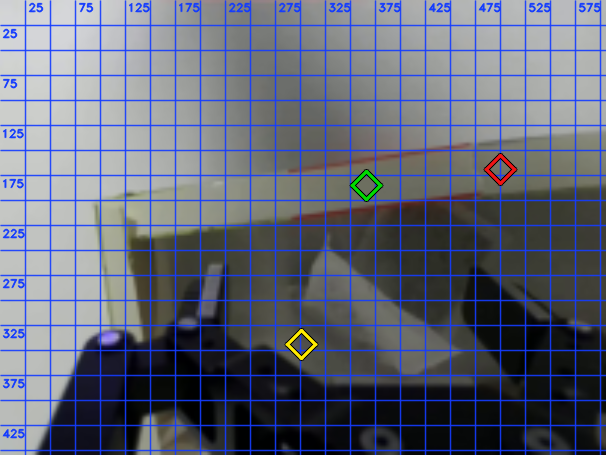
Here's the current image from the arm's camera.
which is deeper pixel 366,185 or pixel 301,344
pixel 301,344

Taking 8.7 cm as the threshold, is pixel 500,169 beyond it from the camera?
yes

